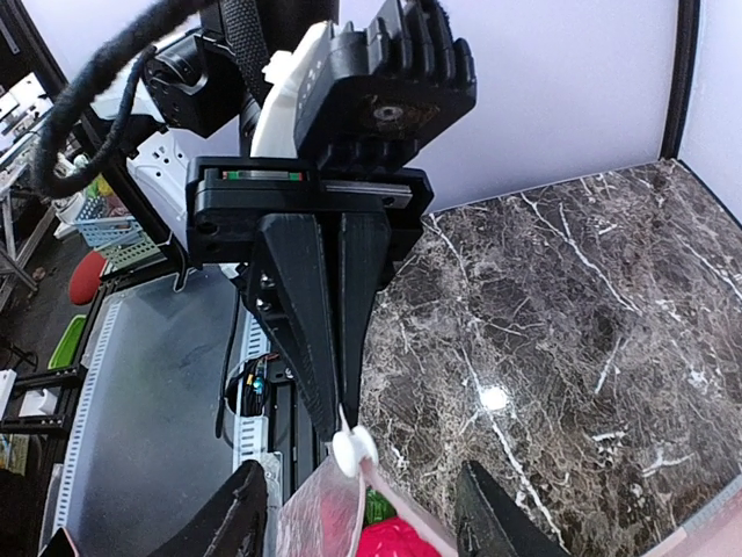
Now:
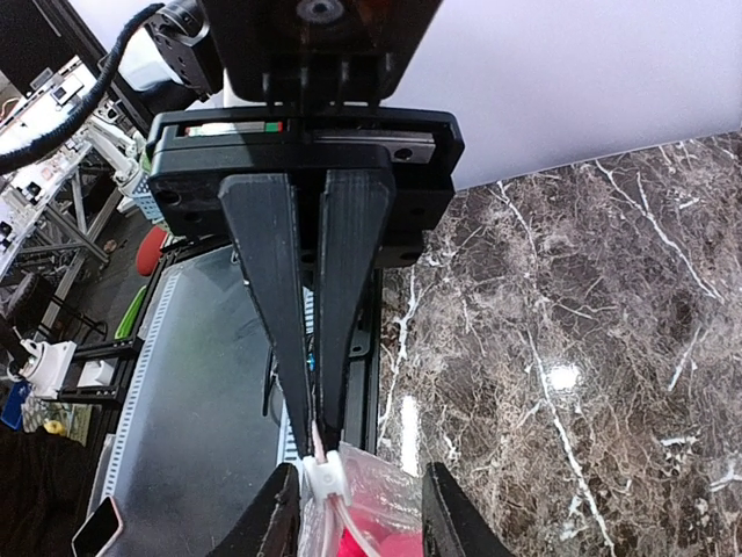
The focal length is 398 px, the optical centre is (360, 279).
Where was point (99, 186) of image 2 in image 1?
[29, 210]
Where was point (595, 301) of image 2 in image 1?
[523, 319]
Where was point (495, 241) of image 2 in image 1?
[429, 269]
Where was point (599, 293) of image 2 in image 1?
[527, 311]
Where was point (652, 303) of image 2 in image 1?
[575, 318]
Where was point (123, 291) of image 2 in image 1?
[53, 321]
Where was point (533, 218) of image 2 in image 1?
[464, 247]
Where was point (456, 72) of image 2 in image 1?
hidden
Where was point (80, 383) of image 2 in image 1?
[22, 413]
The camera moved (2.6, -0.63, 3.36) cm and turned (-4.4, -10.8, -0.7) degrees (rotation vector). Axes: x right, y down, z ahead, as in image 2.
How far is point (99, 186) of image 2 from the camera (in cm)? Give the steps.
In image 1: (29, 210)
Lens distortion: too large to triangulate
Depth by eye ≈ 322.4 cm
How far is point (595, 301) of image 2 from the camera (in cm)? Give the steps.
In image 1: (523, 319)
Lens distortion: too large to triangulate
Depth by eye ≈ 40.0 cm
